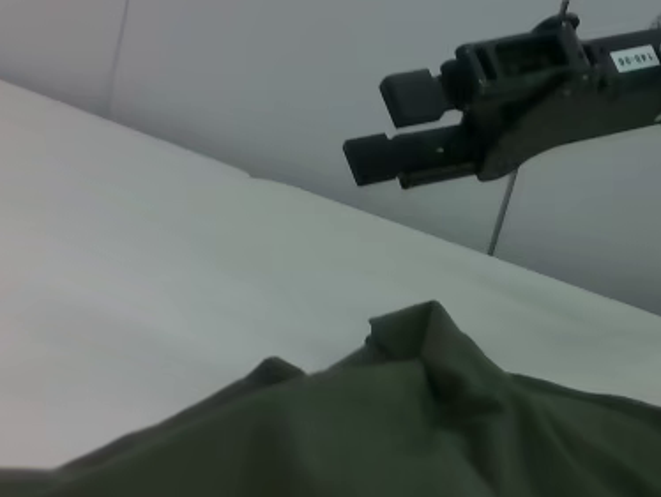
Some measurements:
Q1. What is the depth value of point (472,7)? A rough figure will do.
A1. About 86 centimetres.

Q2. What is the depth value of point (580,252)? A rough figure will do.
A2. About 85 centimetres.

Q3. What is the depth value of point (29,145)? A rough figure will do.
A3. About 79 centimetres.

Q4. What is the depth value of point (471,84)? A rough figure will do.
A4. About 31 centimetres.

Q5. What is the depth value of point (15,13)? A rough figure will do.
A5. About 104 centimetres.

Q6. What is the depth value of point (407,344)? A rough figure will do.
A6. About 41 centimetres.

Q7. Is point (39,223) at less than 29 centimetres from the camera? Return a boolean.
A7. False

